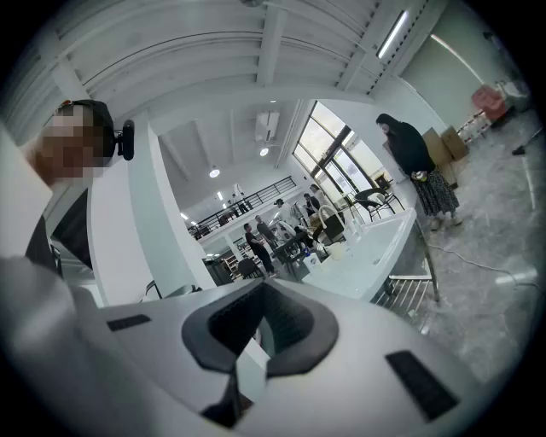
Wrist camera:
Depth estimate for the sink table seen at (374, 248), please. Use metres.
About 0.57 meters.
How far away from the viewer does the cup seen at (338, 250) sit (metres)?
Looks like 0.77 meters.
What's the camera depth reading for the spot at pixel (228, 187) (metres)?
It's 7.22 meters away.
which one is more distant the spot at pixel (153, 269) or the spot at pixel (180, 166)
The spot at pixel (180, 166) sits farther back.
